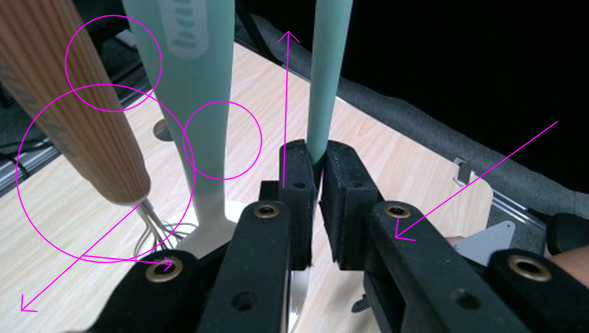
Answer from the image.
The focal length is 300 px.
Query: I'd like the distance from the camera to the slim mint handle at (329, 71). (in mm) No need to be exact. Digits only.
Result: 78
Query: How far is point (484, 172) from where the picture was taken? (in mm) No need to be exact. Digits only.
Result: 1274
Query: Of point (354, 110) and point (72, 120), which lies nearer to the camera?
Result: point (72, 120)
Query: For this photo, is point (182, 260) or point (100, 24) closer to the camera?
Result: point (182, 260)
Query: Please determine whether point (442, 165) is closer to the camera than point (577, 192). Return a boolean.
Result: True
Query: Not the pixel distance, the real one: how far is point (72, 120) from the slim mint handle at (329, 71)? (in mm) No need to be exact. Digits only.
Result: 66
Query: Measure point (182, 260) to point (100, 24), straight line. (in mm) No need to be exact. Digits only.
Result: 1105
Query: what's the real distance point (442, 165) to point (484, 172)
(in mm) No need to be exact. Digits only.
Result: 906
